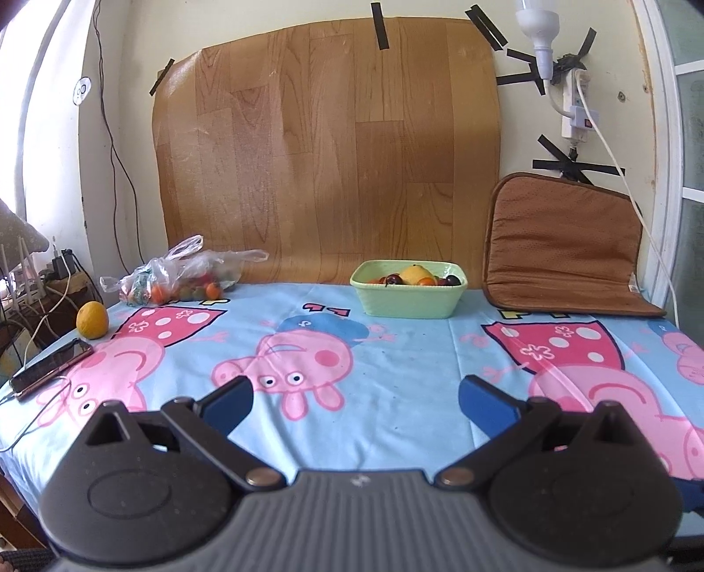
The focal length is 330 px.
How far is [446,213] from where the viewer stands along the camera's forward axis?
594 mm

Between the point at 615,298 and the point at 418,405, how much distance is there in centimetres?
50.1

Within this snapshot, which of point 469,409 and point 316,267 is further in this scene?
point 316,267

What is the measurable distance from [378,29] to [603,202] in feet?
1.826

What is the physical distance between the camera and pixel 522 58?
445 millimetres

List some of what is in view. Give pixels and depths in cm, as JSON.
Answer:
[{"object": "yellow fruit", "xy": [414, 274], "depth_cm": 48.8}, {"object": "green bowl", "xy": [412, 299], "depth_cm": 44.8}, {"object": "orange", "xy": [93, 320], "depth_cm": 40.0}]

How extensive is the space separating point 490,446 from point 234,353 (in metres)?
0.367

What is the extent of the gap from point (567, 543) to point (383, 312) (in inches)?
17.18

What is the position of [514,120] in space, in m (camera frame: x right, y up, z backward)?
(0.291, 0.344, -0.500)

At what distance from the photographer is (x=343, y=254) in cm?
66.0

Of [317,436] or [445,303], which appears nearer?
[317,436]

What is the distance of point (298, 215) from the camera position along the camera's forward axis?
2.092 ft

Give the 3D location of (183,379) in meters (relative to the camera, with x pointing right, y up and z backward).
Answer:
(-0.200, -0.087, -0.326)

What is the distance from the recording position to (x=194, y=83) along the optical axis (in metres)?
0.536

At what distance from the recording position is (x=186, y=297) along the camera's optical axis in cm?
55.9

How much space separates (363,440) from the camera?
0.834ft

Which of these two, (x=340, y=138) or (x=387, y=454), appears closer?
(x=387, y=454)

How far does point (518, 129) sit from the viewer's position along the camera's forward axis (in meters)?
0.506
